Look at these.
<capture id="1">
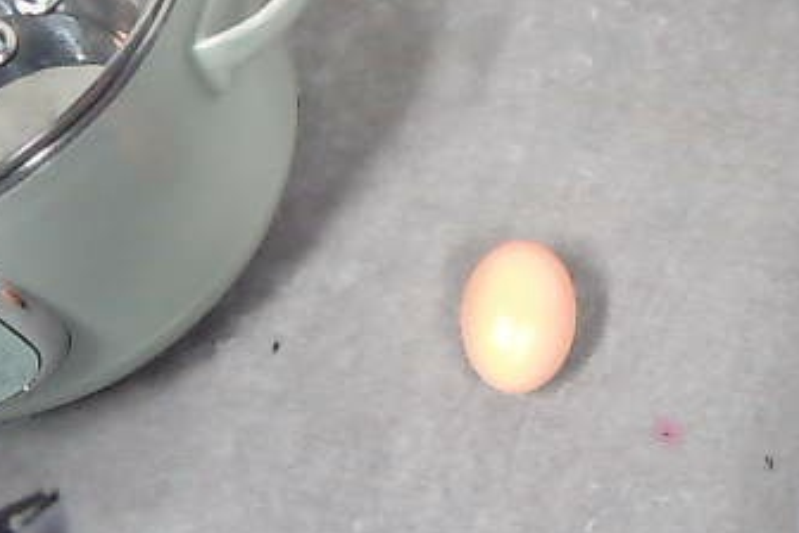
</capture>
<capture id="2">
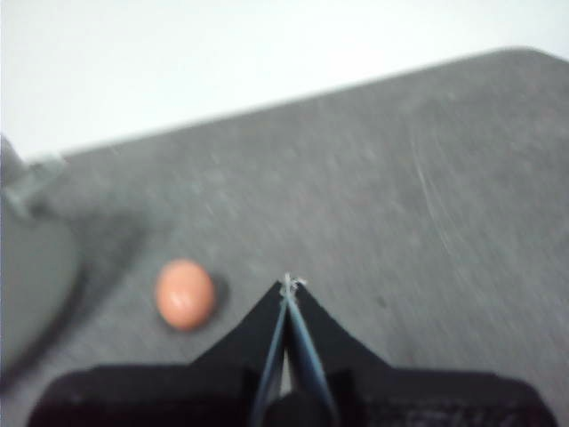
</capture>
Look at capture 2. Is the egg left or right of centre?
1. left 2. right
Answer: 1
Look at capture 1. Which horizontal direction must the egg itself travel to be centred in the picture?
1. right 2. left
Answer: 2
